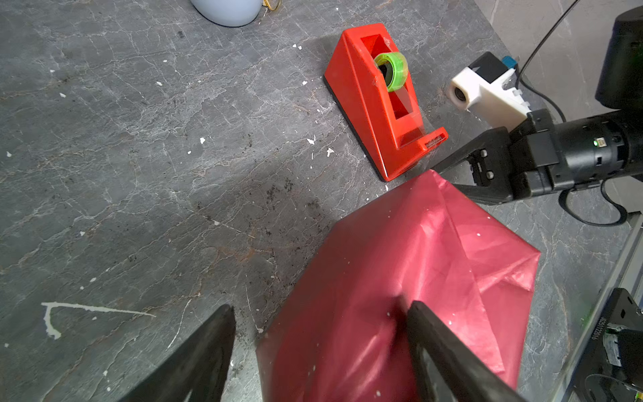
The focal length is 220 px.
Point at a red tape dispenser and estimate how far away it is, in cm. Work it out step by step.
Position in the image: (367, 76)
Opposite edges: (343, 32), (417, 161)
Span in pixels = sqrt((417 - 343)**2 + (161 - 32)**2) = 149 px
Actual span ~ 14.9 cm
Distance = focal length * actual span / span in pixels = 220 * 14.9 / 149 = 22.0 cm
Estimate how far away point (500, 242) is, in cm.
11.2
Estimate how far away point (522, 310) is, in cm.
10.2
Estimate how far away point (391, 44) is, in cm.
24.9
